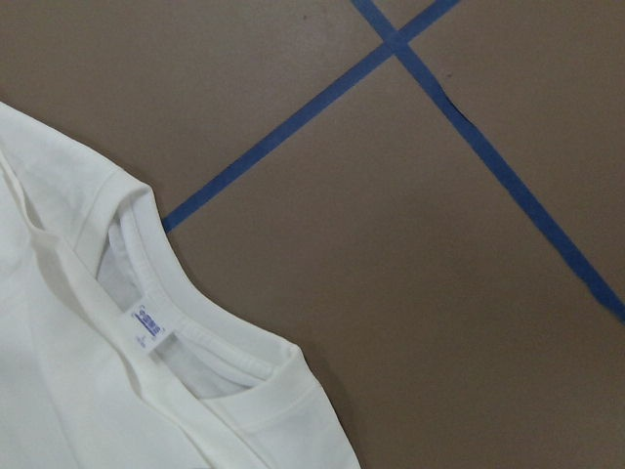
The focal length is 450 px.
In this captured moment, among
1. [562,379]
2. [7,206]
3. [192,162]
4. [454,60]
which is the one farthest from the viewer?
[7,206]

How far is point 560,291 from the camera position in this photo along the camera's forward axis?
0.830ft

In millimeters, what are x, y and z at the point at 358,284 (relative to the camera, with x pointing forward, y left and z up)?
(272, -27, -31)

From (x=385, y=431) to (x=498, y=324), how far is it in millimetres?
90

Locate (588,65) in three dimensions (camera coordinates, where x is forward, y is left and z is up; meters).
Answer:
(0.258, -0.158, 0.096)

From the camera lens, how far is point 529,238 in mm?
258

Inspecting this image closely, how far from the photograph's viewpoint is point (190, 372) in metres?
0.283

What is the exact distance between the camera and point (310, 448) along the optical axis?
27.1cm

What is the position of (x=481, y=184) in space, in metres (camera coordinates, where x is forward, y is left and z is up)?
(0.265, -0.099, 0.029)

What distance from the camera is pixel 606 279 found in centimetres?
24.9

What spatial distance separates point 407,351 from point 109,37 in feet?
0.956

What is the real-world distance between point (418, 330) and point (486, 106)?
13.9 cm

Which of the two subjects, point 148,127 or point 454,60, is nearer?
point 454,60

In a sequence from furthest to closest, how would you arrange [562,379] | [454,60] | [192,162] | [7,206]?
[7,206], [192,162], [454,60], [562,379]

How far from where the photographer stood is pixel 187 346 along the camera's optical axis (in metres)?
0.284

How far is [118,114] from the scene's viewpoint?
0.311 m

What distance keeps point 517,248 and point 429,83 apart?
0.365ft

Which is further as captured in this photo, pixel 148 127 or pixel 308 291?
pixel 148 127

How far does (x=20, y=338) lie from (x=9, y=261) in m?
0.055

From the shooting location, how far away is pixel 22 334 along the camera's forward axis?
311 mm

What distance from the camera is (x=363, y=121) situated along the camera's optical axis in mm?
280

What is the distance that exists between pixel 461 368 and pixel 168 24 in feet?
0.959

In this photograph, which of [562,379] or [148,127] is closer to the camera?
[562,379]
